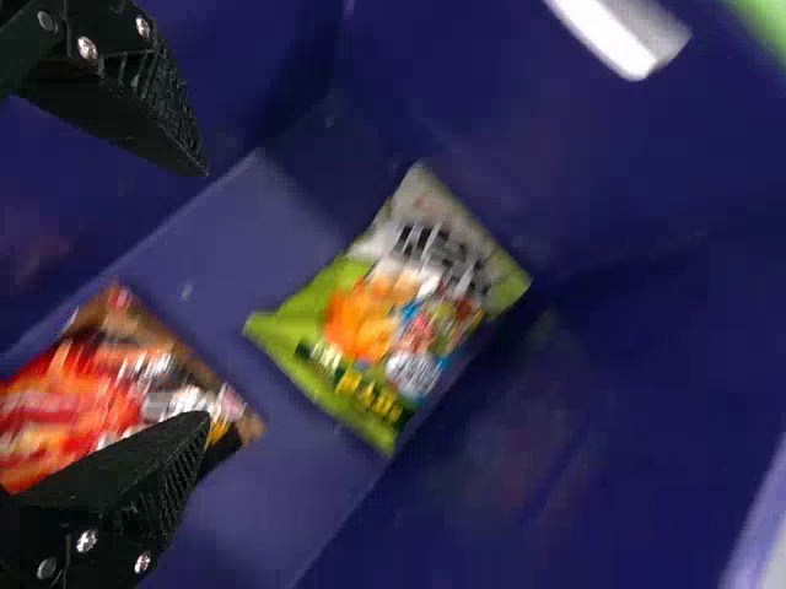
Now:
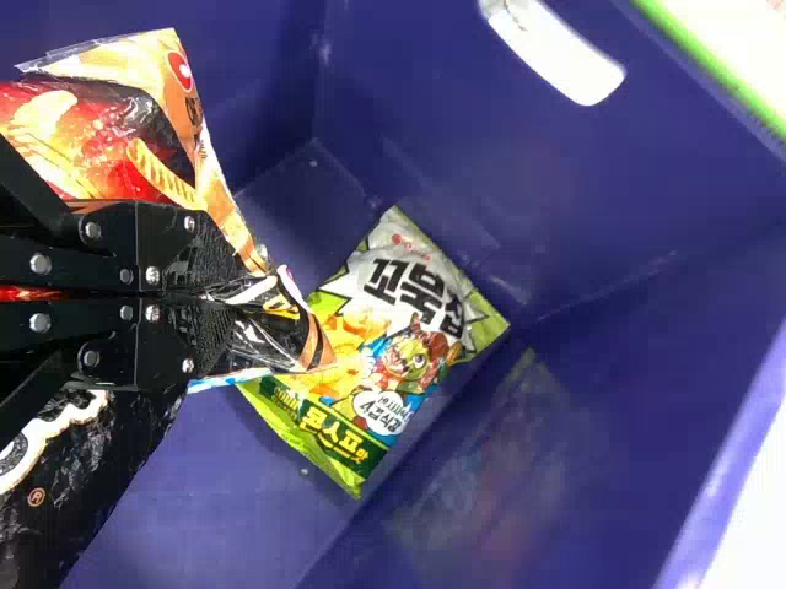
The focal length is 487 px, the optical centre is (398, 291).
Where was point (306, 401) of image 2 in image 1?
[340, 368]
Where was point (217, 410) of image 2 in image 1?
[250, 376]
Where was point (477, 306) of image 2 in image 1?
[500, 269]
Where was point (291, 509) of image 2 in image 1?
[326, 467]
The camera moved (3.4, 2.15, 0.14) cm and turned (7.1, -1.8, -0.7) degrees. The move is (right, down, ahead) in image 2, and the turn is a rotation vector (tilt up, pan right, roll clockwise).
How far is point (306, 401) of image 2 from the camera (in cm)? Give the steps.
Same point in image 1: (340, 368)
Lens distortion: small
With the camera's turn undone = (340, 368) rotated by (-7.1, 1.8, 0.7) degrees = (353, 430)
Shift in x = 353 - 306 = 47 px
Pixels from centre = 353 - 398 = -45 px
Depth = (focal length * move right - pixels from centre * move ahead) / shift = (487 * 3.4 - (-45) * 0.14) / 47 = (1655.8 - (-6.3)) / 47 = 1662.1 / 47 = 35.4 cm
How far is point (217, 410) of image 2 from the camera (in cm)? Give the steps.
Same point in image 1: (250, 376)
Lens distortion: small
With the camera's turn undone = (250, 376) rotated by (-7.1, 1.8, 0.7) degrees = (261, 437)
Shift in x = 261 - 217 = 44 px
Pixels from centre = 261 - 398 = -137 px
Depth = (focal length * move right - pixels from centre * move ahead) / shift = (487 * 3.4 - (-137) * 0.14) / 44 = (1655.8 - (-19.18)) / 44 = 1674.98 / 44 = 38.1 cm
